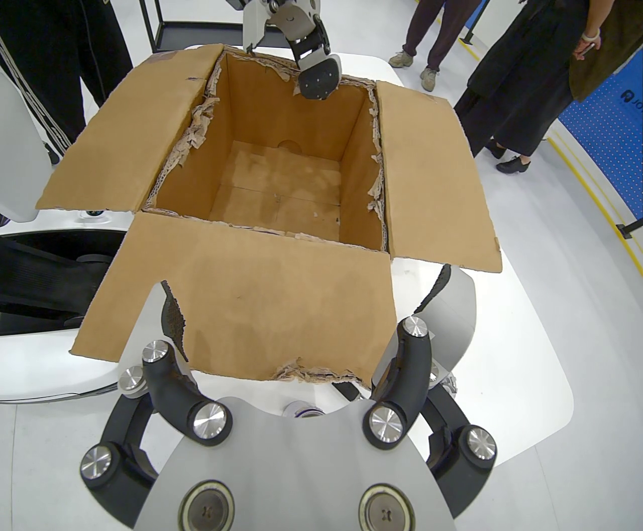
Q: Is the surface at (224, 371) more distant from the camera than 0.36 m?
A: No.
